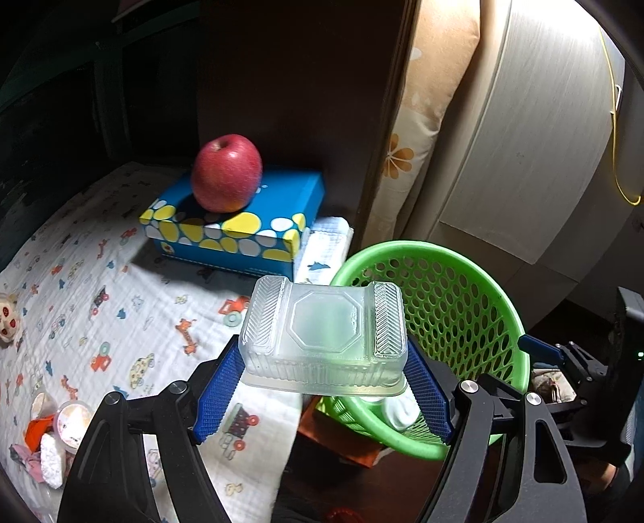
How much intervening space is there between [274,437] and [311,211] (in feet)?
0.842

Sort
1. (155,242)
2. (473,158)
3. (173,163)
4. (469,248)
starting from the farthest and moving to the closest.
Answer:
(469,248) → (173,163) → (473,158) → (155,242)

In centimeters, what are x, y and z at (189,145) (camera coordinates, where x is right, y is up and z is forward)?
(-33.0, 32.1, 49.6)

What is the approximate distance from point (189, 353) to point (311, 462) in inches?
24.48

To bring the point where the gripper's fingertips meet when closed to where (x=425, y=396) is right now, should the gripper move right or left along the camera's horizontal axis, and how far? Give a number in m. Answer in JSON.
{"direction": "right", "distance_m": 0.040}

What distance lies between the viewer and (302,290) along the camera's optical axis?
0.392 feet

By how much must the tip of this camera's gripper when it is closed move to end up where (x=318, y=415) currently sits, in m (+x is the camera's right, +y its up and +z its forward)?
(-0.005, -0.253, 0.314)

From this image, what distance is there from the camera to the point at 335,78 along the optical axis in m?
0.242

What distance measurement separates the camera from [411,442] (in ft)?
0.516

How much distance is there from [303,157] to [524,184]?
0.521 meters

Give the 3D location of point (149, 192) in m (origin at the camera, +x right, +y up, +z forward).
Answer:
(-0.388, 0.183, 0.441)

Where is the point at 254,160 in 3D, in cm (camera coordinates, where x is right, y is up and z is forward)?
(-7.4, 12.4, 24.4)

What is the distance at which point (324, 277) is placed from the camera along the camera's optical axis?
0.316 metres

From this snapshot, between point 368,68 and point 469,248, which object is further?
point 469,248

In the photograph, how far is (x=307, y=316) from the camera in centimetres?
11.1

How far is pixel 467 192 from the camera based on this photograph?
1.654 feet

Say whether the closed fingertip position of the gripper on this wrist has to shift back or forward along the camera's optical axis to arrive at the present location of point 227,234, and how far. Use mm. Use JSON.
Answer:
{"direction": "forward", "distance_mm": 122}

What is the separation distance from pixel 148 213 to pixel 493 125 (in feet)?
2.138

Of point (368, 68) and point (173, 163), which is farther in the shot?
point (173, 163)

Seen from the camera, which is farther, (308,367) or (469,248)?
(469,248)

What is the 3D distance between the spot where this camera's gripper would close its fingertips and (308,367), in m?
0.031

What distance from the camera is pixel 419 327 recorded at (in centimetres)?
41.1

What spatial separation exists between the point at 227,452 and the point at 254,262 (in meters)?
0.214

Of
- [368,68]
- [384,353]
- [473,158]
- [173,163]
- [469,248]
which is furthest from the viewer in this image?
[469,248]

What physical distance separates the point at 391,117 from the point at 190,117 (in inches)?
18.06

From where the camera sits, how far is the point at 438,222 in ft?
1.950

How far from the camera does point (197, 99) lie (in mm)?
291
